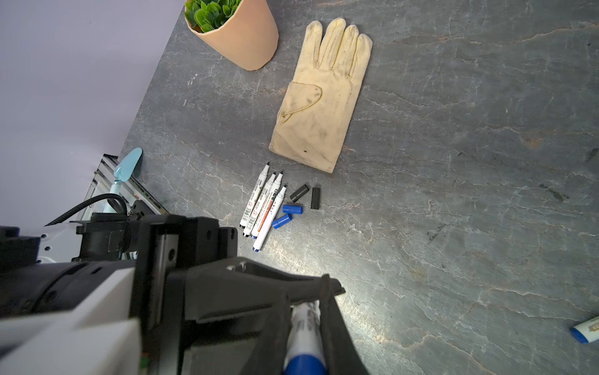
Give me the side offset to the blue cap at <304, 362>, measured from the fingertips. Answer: Right by 0.001 m.
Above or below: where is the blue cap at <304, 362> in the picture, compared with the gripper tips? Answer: Below.
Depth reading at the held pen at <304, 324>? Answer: 0.075 m.
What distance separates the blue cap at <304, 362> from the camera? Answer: 0.060 m.
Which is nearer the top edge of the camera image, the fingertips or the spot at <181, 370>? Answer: The fingertips.
